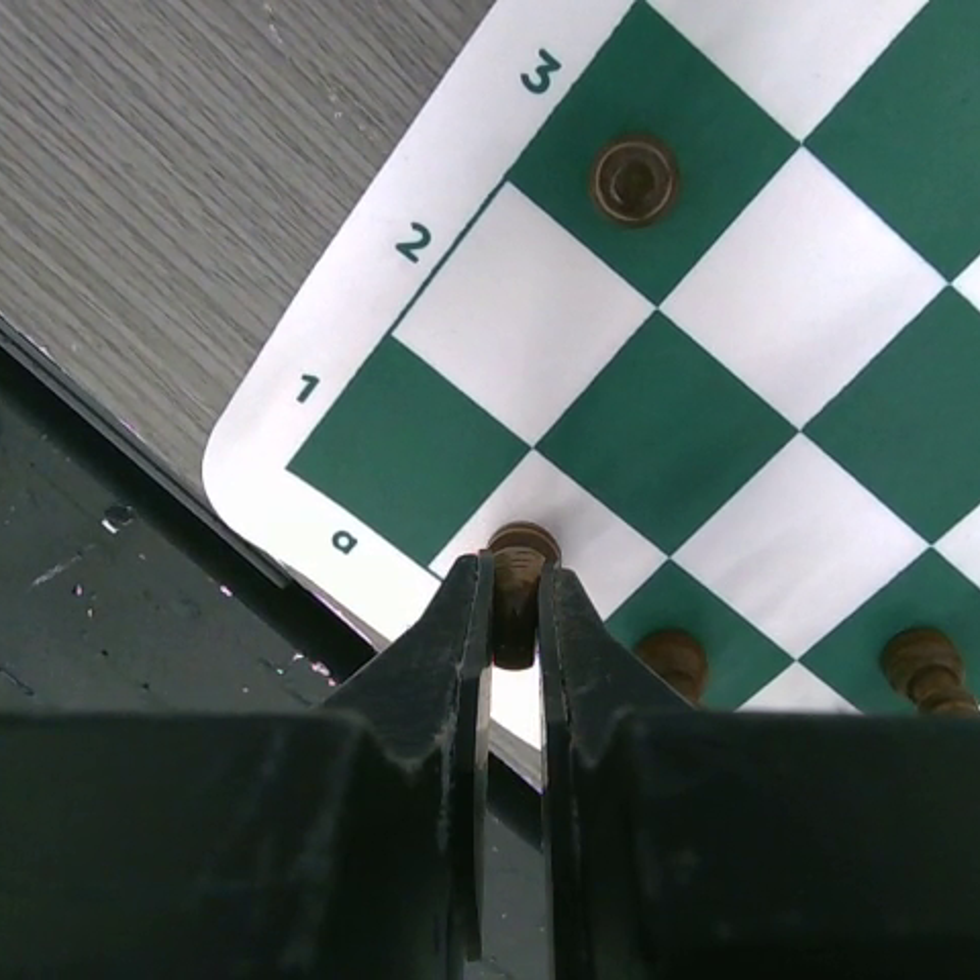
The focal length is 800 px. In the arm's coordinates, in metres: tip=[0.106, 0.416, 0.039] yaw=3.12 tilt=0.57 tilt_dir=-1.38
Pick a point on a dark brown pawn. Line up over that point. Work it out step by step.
Dark brown pawn: pixel (921, 662)
Where the gripper would land: (517, 585)
Offset right in the picture ≈ 0.080 m
Offset up in the picture ≈ -0.019 m
Picture right, in the arm's axes = (cos(yaw), sin(yaw)) = (cos(3.12), sin(3.12)) = (-1.000, 0.022)
Picture up, in the arm's axes = (-sin(yaw), cos(yaw)) = (-0.022, -1.000)
Move = offset right × picture right + offset up × picture up = 0.080 × (-1.000, 0.022) + (-0.019) × (-0.022, -1.000) = (-0.080, 0.021) m
Target = tip + move = (0.106, 0.416) + (-0.080, 0.021) = (0.026, 0.437) m
Length of the move = √((-0.080)² + 0.021²) = 0.083 m
Lined up before the move (within 0.02 m)? 0.083 ≥ 0.02, so no
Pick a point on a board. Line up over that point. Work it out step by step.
Board: pixel (848, 403)
Where the gripper would land: (517, 585)
Offset right in the picture ≈ 0.060 m
Offset up in the picture ≈ 0.032 m
Picture right, in the arm's axes = (cos(yaw), sin(yaw)) = (cos(3.12), sin(3.12)) = (-1.000, 0.022)
Picture up, in the arm's axes = (-sin(yaw), cos(yaw)) = (-0.022, -1.000)
Move = offset right × picture right + offset up × picture up = 0.060 × (-1.000, 0.022) + 0.032 × (-0.022, -1.000) = (-0.061, -0.031) m
Target = tip + move = (0.106, 0.416) + (-0.061, -0.031) = (0.045, 0.385) m
Length of the move = √((-0.061)² + (-0.031)²) = 0.068 m
Lined up before the move (within 0.02 m)? 0.068 ≥ 0.02, so no
